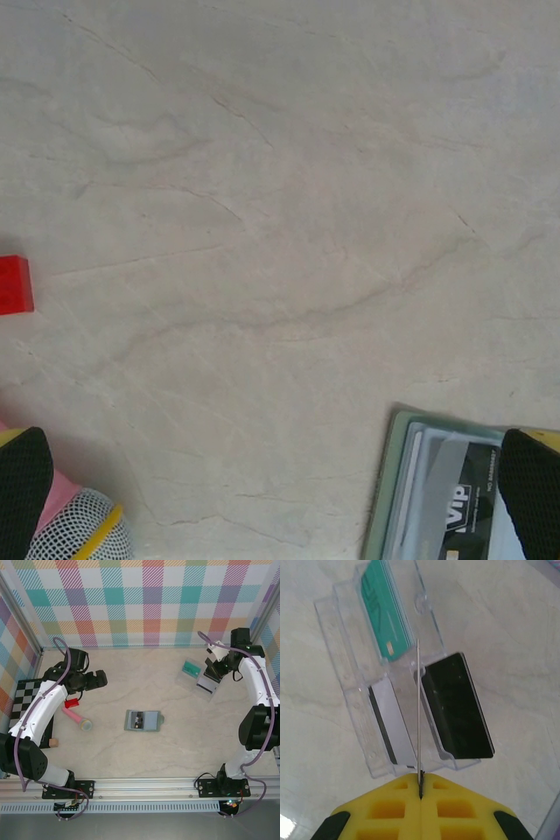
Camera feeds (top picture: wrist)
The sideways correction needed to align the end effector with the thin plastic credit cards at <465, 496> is 5.0 in to the right.
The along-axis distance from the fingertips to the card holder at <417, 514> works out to 5.1 in.
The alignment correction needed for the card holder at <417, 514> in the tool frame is 3.7 in to the right and 7.6 in down.
